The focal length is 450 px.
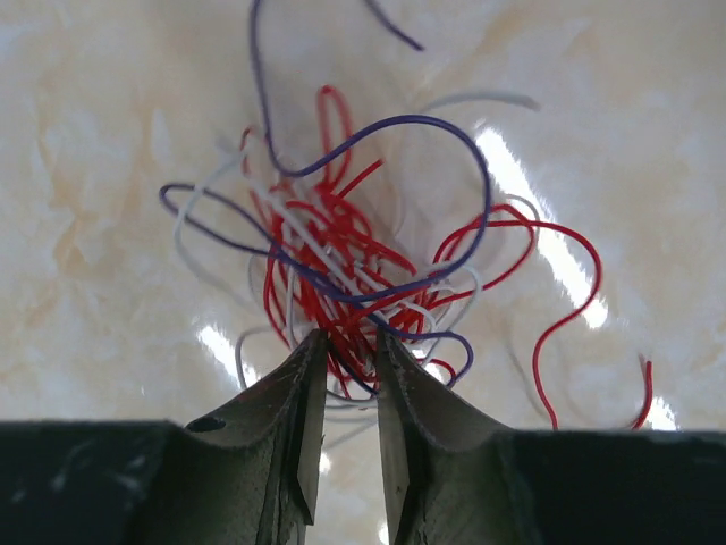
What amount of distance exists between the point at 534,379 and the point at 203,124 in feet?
0.533

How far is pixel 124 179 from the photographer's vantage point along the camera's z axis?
0.168 metres

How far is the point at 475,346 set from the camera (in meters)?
0.179

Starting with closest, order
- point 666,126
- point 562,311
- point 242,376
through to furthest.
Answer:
point 666,126, point 562,311, point 242,376

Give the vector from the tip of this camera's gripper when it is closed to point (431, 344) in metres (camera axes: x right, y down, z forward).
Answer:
(0.031, 0.007, 0.031)

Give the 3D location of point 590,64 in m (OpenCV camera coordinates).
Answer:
(0.074, -0.069, 0.142)

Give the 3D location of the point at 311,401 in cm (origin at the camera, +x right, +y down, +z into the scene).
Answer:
(-1.1, 2.7, 9.8)

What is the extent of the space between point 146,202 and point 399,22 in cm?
11.3

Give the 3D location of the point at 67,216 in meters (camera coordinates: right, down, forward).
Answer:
(-0.117, -0.024, 0.175)

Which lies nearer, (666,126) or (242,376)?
(666,126)

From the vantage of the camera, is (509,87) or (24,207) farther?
(24,207)

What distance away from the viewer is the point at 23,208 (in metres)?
0.175

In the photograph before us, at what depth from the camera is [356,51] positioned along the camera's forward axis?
147 millimetres

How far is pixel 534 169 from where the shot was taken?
155 millimetres

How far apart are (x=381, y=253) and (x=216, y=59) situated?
89 millimetres

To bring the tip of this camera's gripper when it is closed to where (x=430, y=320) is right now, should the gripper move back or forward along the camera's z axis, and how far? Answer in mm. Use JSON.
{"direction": "forward", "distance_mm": 24}

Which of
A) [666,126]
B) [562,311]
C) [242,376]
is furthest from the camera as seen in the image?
[242,376]

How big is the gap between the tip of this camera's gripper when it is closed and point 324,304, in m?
0.024

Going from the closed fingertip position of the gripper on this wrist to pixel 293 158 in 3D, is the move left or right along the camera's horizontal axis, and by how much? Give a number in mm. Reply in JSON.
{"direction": "left", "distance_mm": 21}

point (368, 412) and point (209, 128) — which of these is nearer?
point (209, 128)

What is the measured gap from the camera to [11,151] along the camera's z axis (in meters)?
0.168

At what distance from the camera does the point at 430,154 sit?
0.156 meters

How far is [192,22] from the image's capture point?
0.485 feet

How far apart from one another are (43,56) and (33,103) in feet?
0.058

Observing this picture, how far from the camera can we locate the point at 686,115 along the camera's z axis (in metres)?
0.145

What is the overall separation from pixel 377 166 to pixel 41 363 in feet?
0.577

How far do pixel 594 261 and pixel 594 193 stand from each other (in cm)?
2.5
